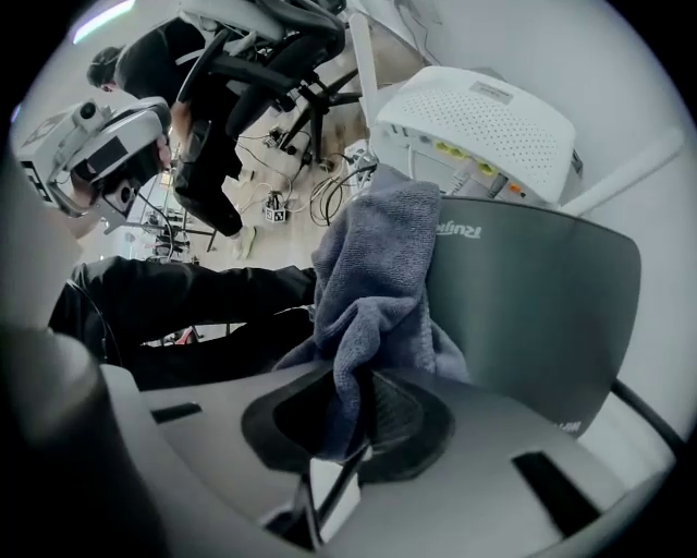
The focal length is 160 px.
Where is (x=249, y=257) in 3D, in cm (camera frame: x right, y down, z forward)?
(-64.1, -13.3, 93.3)

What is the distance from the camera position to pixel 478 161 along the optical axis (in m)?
0.10

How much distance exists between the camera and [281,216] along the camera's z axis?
0.75m

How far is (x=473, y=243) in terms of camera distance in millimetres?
84

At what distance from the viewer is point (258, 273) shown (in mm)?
423

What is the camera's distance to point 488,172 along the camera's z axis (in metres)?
0.10

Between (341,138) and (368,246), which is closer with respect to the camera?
(368,246)

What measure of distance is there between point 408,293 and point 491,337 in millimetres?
60

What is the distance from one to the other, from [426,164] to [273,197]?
80.2 centimetres

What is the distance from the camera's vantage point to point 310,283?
563 millimetres

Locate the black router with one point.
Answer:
[534,317]

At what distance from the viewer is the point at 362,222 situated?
0.345 ft

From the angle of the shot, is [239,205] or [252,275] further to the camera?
[239,205]

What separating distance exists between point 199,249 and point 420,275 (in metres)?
2.24

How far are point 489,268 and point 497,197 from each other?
0.07 meters

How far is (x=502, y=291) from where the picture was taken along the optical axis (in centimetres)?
7.7

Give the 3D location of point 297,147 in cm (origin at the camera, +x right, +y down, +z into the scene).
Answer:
(-30.6, -74.4, 76.1)

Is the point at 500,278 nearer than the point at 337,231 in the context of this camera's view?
Yes
